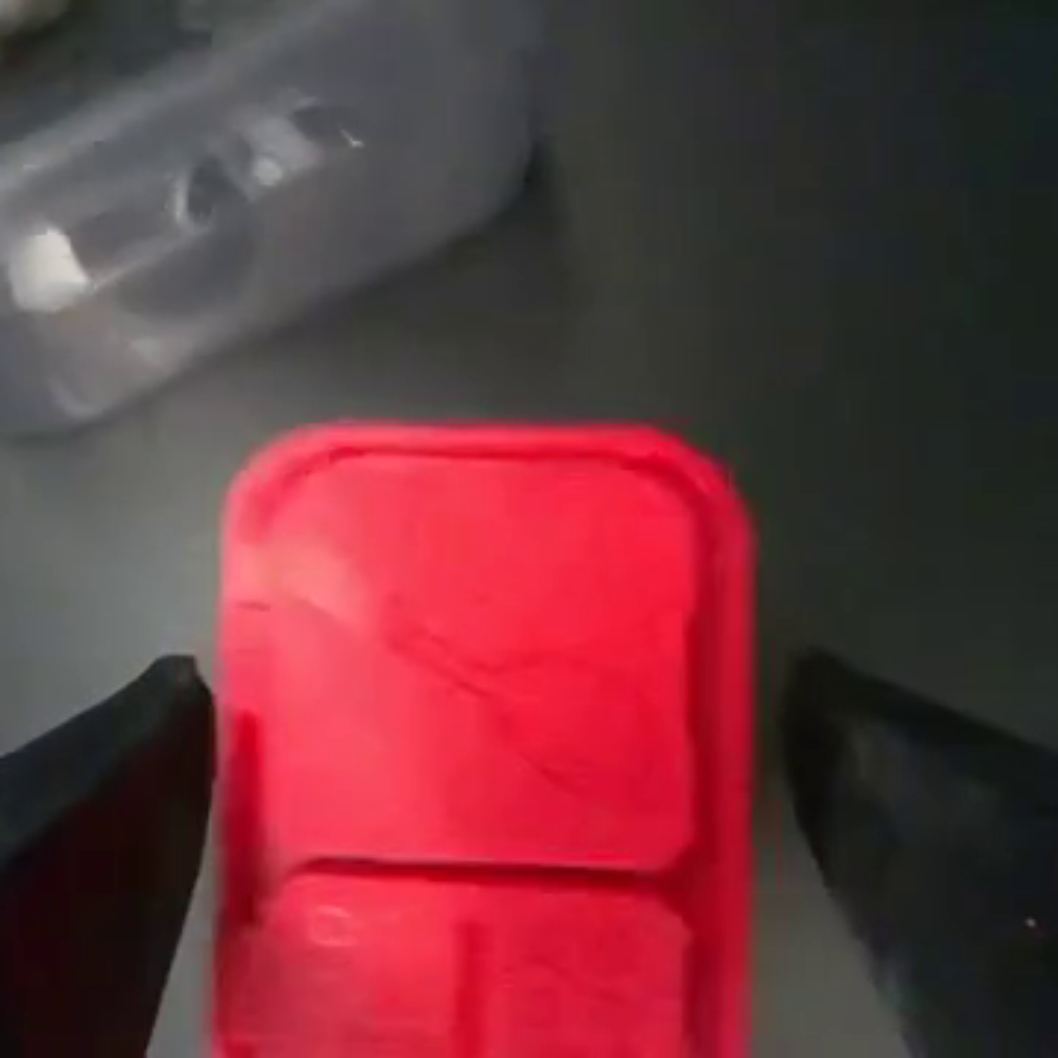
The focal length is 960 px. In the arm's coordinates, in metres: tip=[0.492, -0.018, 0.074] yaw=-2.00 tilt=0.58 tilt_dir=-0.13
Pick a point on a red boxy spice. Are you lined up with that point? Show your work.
Red boxy spice: at (471, 736)
Where the gripper would land: (496, 703)
Gap right in the image ≈ 0.001 m
Gap up in the image ≈ -0.004 m
Image right, in the arm's axes = (cos(yaw), sin(yaw)) = (cos(-2.00), sin(-2.00)) = (-0.416, -0.909)
Image up, in the arm's axes = (-sin(yaw), cos(yaw)) = (0.909, -0.416)
Move = gap right · image right + gap up · image up = 0.001 · (-0.416, -0.909) + (-0.004) · (0.909, -0.416) = (-0.004, 0.001) m
Target = tip + move = (0.492, -0.018) + (-0.004, 0.001) = (0.488, -0.017) m
Length of the move = √((-0.004)² + 0.001²) = 0.004 m
Lined up (within 0.02 m)? 0.004 < 0.02, so yes
